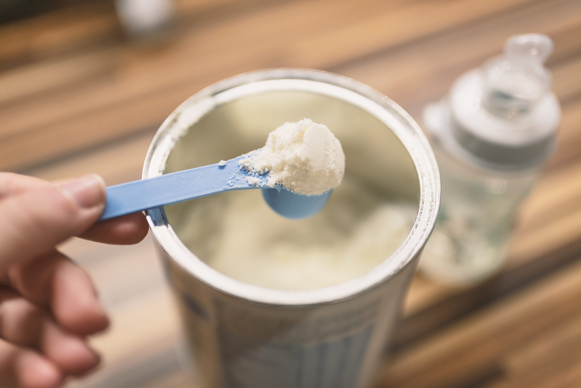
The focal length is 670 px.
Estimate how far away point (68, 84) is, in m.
0.491
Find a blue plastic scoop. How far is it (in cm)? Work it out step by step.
Position in the image: (207, 187)
Edge pixels: (107, 190), (330, 192)
Size in the image = √((330 - 107)² + (192 - 190)²) = 223 px
True size ≈ 8.6 cm
Distance = focal length × true size / size in the image = 670 × 8.6 / 223 = 25.8 cm
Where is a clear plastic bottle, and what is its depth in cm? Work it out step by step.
Position in the image: (488, 157)
Edge pixels: (451, 283), (528, 33)
Size in the image = √((528 - 451)² + (283 - 33)²) = 262 px
True size ≈ 13.9 cm
Distance = focal length × true size / size in the image = 670 × 13.9 / 262 = 35.5 cm
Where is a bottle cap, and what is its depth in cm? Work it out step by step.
Position in the image: (508, 107)
Edge pixels: (489, 164), (531, 33)
Size in the image = √((531 - 489)² + (164 - 33)²) = 138 px
True size ≈ 7.0 cm
Distance = focal length × true size / size in the image = 670 × 7.0 / 138 = 34.0 cm
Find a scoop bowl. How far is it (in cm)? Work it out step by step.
Position in the image: (294, 202)
Edge pixels: (262, 196), (324, 205)
Size in the image = √((324 - 262)² + (205 - 196)²) = 63 px
True size ≈ 2.6 cm
Distance = focal length × true size / size in the image = 670 × 2.6 / 63 = 27.7 cm
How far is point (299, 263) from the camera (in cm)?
33.1
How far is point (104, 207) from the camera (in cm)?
25.6
